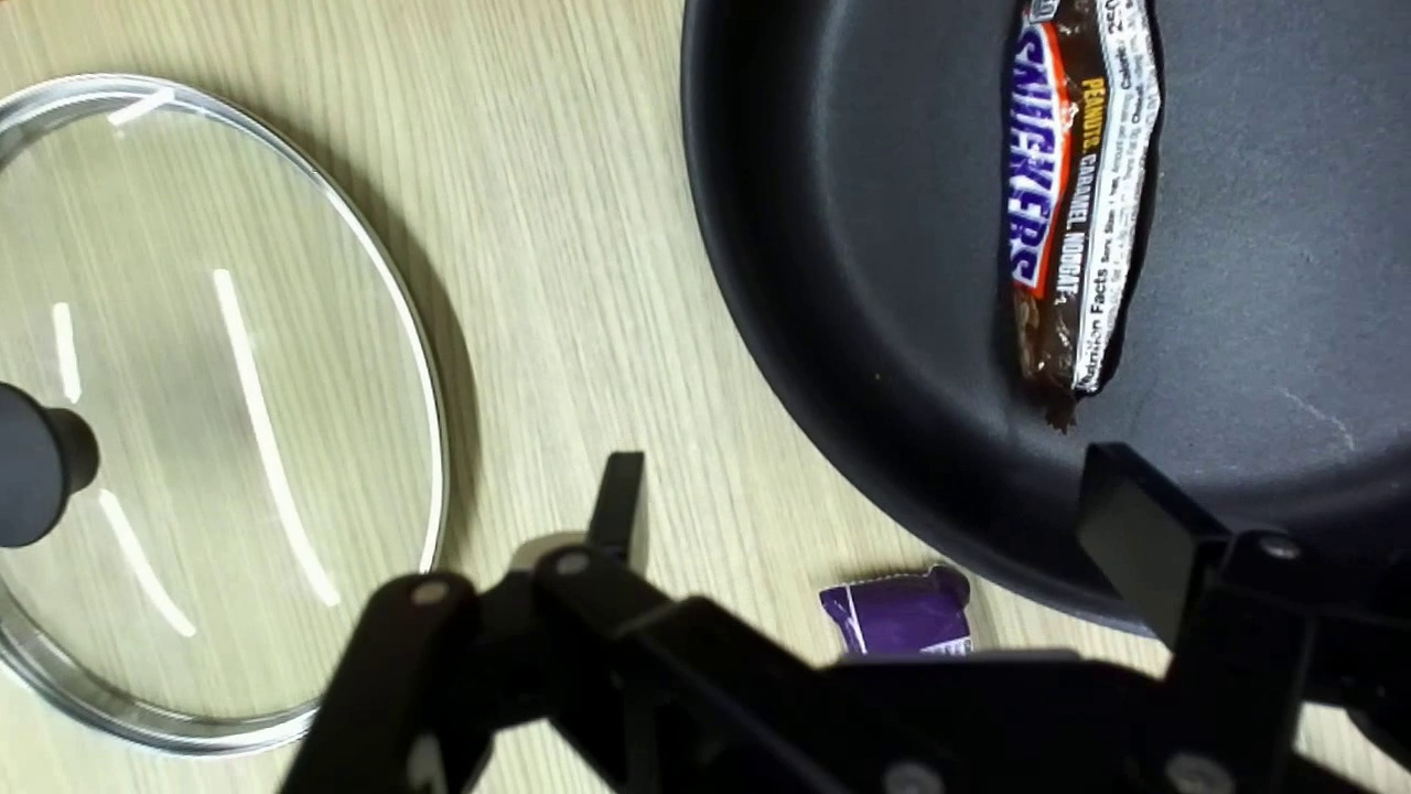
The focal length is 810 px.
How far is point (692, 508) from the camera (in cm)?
28.6
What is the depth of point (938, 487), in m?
0.237
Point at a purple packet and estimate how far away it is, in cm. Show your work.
Position in the image: (898, 613)
Endpoints: (829, 614), (964, 609)
Span in pixels = √((964 − 829)² + (614 − 609)²) = 135 px
Real span ≈ 4.3 cm
Depth = focal length × real span / span in pixels = 810 × 4.3 / 135 = 25.8 cm
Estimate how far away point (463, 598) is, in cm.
10.7
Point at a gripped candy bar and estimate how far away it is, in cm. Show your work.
Position in the image: (1085, 86)
Endpoints: (1006, 211), (1137, 214)
Span in pixels = √((1137 − 1006)² + (214 − 211)²) = 131 px
Real span ≈ 3.5 cm
Depth = focal length × real span / span in pixels = 810 × 3.5 / 131 = 21.6 cm
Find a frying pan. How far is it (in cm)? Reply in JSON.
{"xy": [840, 89], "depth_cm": 25.1}
